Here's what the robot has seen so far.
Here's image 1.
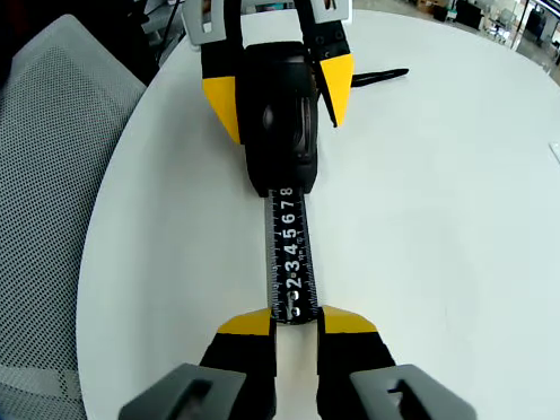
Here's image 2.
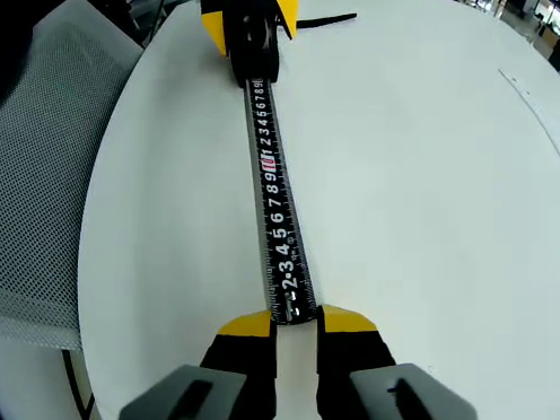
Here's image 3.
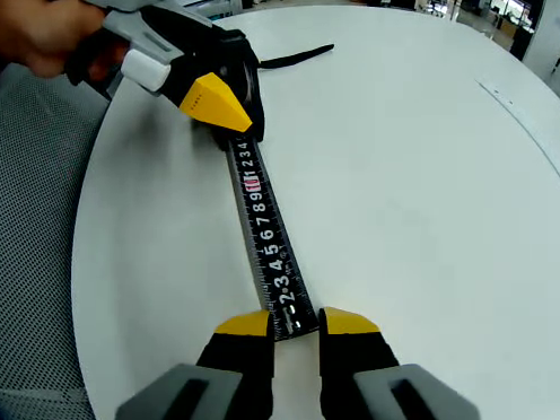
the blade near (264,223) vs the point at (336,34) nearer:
The blade near (264,223).
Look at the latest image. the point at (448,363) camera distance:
10 cm.
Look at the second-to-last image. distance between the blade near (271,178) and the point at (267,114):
6 cm.
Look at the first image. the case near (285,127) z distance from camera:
12 cm.
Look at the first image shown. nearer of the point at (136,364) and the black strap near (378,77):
The point at (136,364).
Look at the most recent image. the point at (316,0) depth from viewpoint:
269 cm.
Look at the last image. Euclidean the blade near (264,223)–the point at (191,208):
6 cm.
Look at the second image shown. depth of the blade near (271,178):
15 cm.
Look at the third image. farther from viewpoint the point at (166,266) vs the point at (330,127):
The point at (330,127).
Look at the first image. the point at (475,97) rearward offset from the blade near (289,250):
8 cm.
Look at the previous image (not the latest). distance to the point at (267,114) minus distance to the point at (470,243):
5 cm.
